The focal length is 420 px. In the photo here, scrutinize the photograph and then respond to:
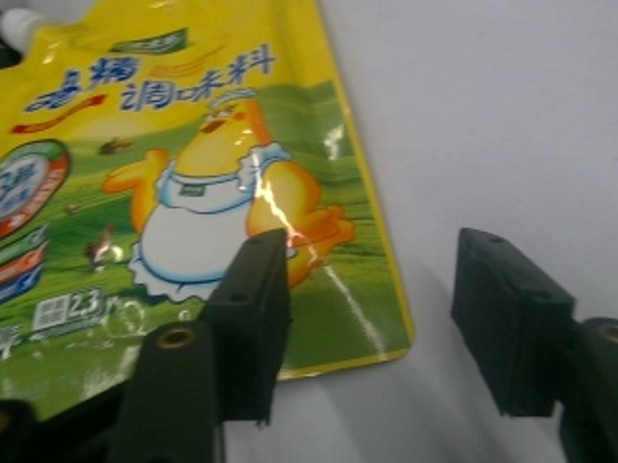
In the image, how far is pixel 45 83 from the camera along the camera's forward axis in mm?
182

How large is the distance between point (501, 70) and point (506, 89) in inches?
0.40

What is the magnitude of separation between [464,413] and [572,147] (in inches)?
3.39

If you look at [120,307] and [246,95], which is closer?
[120,307]

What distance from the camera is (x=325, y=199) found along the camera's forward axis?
11.6cm

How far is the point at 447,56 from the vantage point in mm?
155

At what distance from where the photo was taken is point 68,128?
15.6 cm

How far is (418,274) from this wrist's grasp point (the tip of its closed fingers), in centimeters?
1.6

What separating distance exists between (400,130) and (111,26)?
149 millimetres

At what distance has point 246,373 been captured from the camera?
0.225 ft

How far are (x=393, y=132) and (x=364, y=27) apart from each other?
61 mm

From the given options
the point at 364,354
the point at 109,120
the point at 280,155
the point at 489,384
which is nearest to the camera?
the point at 489,384

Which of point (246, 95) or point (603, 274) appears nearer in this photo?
point (603, 274)

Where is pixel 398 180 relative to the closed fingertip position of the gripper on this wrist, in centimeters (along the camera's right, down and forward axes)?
(1.2, -2.3, 2.2)

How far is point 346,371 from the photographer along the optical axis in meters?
0.109

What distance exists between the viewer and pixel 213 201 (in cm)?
11.7

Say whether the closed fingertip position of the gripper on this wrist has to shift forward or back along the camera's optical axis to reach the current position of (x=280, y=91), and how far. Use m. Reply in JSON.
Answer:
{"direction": "forward", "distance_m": 0.026}

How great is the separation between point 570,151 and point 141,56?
166 millimetres

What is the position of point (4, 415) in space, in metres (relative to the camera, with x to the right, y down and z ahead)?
(-0.039, 0.024, 0.057)

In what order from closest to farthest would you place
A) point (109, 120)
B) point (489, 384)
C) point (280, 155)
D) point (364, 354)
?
point (489, 384)
point (364, 354)
point (280, 155)
point (109, 120)

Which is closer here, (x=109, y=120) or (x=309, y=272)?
(x=309, y=272)

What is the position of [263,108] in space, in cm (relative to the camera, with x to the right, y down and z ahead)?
(-1.4, -3.9, 13.3)

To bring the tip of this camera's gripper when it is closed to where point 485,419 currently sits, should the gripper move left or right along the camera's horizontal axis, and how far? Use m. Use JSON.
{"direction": "right", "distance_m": 0.025}

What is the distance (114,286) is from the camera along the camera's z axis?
110 mm

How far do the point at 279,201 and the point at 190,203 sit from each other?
25 mm

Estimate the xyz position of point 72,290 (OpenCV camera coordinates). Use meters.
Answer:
(-0.062, 0.015, 0.114)

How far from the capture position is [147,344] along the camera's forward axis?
63 millimetres
